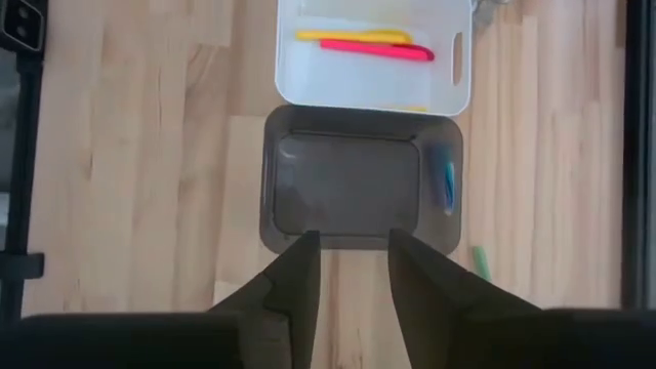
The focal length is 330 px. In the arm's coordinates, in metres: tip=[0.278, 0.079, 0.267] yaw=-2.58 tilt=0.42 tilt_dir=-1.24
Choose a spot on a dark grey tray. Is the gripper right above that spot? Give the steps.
Dark grey tray: at (347, 190)
Spot straight below the gripper: (309, 215)
Error right in the picture ~ 0.045 m
Error up in the picture ~ 0.030 m
Picture right, in the arm's axes = (cos(yaw), sin(yaw)) = (cos(-2.58), sin(-2.58)) = (-0.846, -0.533)
Picture up, in the arm's axes = (-sin(yaw), cos(yaw)) = (0.533, -0.846)
Move = error right * picture right + error up * picture up = 0.045 * (-0.846, -0.533) + 0.030 * (0.533, -0.846) = (-0.022, -0.049) m
Target = tip + move = (0.278, 0.079) + (-0.022, -0.049) = (0.256, 0.030) m
Length of the move = sqrt((-0.022)**2 + (-0.049)**2) = 0.054 m
Lined up (within 0.02 m)? 0.054 >= 0.02, so no
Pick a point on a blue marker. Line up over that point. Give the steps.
Blue marker: at (449, 179)
Spot straight below the gripper: (309, 215)
Error right in the picture ~ 0.170 m
Error up in the picture ~ 0.043 m
Picture right, in the arm's axes = (cos(yaw), sin(yaw)) = (cos(-2.58), sin(-2.58)) = (-0.846, -0.533)
Picture up, in the arm's axes = (-sin(yaw), cos(yaw)) = (0.533, -0.846)
Move = error right * picture right + error up * picture up = 0.170 * (-0.846, -0.533) + 0.043 * (0.533, -0.846) = (-0.121, -0.127) m
Target = tip + move = (0.278, 0.079) + (-0.121, -0.127) = (0.157, -0.048) m
Length of the move = sqrt((-0.121)**2 + (-0.127)**2) = 0.175 m
Lined up already (within 0.02 m)? 0.175 >= 0.02, so no
